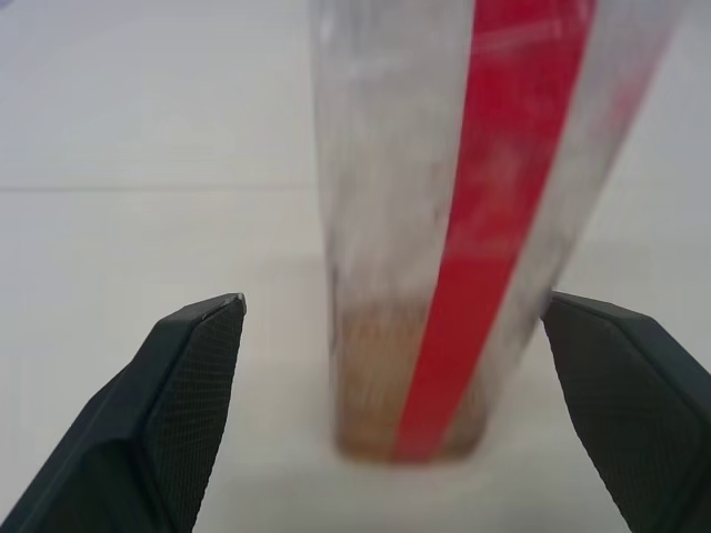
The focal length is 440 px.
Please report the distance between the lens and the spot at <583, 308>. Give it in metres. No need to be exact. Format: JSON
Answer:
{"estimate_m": 0.08}
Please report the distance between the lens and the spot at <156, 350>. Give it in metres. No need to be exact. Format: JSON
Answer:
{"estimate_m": 0.07}
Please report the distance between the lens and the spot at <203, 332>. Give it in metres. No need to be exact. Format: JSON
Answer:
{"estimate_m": 0.08}
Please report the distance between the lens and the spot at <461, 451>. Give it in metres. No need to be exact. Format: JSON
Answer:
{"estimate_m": 0.11}
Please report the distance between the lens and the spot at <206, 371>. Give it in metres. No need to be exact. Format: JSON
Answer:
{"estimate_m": 0.08}
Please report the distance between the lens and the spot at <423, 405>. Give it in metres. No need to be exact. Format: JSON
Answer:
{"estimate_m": 0.10}
